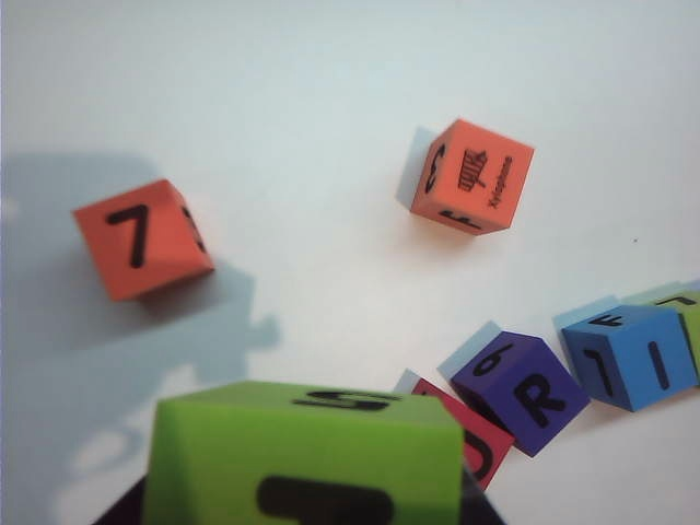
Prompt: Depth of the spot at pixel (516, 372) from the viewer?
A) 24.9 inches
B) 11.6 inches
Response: B

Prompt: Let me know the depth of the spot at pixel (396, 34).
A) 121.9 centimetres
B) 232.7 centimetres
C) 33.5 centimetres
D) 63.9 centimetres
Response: C

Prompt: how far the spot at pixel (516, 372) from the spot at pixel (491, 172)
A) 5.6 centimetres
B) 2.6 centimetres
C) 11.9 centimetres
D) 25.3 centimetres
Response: C

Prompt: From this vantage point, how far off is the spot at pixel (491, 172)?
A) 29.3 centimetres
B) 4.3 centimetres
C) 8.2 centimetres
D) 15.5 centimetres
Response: A

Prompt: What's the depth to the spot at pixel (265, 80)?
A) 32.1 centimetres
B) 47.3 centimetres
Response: A

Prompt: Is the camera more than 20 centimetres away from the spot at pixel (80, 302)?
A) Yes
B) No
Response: A

